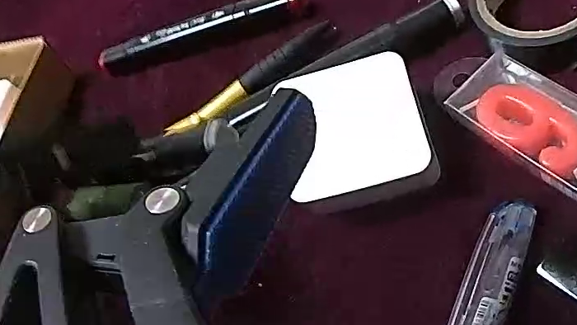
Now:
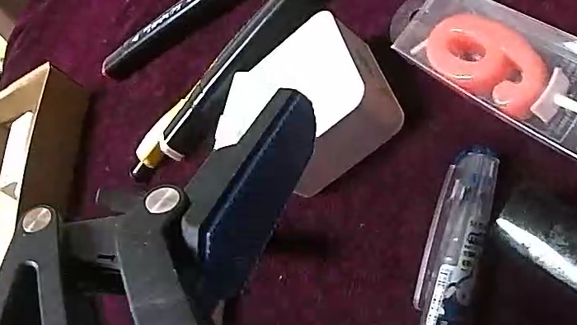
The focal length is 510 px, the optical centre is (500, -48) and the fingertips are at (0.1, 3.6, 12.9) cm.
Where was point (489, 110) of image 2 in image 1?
[532, 168]
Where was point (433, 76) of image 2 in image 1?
[480, 134]
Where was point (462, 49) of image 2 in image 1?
[510, 113]
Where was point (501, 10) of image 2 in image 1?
[549, 84]
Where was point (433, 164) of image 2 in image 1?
[471, 210]
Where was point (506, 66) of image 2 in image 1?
[551, 132]
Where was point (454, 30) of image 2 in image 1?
[504, 96]
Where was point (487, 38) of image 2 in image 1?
[535, 106]
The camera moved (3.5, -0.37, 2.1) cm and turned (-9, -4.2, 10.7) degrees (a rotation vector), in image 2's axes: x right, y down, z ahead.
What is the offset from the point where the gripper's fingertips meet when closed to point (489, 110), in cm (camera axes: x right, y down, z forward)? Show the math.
Same point in image 1: (532, 168)
Lens distortion: large, but it has little effect on this depth
With the camera's turn undone = (532, 168) rotated by (9, 4.2, -10.7) degrees = (598, 68)
Disparity in x = 598 - 489 = 109 px
Pixels from centre = 598 - 500 = 98 px
Depth = (focal length * move right - pixels from centre * move ahead) / disparity = (510 * 3.5 - 98 * 2.1) / 109 = (1785 - 205.8) / 109 = 1579.2 / 109 = 14.5 cm
Right of the camera = (x - centre x) * depth / focal length = (489 - 500) * 14.5 / 510 = -0.3 cm
Down from the camera = (y - centre y) * depth / focal length = (110 - (-48)) * 14.5 / 510 = 4.5 cm
From the fingertips = (right, down, depth) - fingertips = (-0.3, 4.5, 14.5) - (0.1, 3.6, 12.9) = (-0.4, 0.9, 1.6) cm
Between the fingers? maybe
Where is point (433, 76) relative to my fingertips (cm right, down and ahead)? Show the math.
Same point in image 1: (480, 134)
Lens distortion: small
With the camera's turn undone = (480, 134) rotated by (9, 4.2, -10.7) degrees = (543, 46)
Disparity in x = 543 - 433 = 110 px
Pixels from centre = 543 - 500 = 43 px
Depth = (focal length * move right - pixels from centre * move ahead) / disparity = (510 * 3.5 - 43 * 2.1) / 110 = (1785 - 90.3) / 110 = 1694.7 / 110 = 15.4 cm
Right of the camera = (x - centre x) * depth / focal length = (433 - 500) * 15.4 / 510 = -2.0 cm
Down from the camera = (y - centre y) * depth / focal length = (76 - (-48)) * 15.4 / 510 = 3.7 cm
From the fingertips = (right, down, depth) - fingertips = (-2.0, 3.7, 15.4) - (0.1, 3.6, 12.9) = (-2.1, 0.1, 2.5) cm
Between the fingers? no
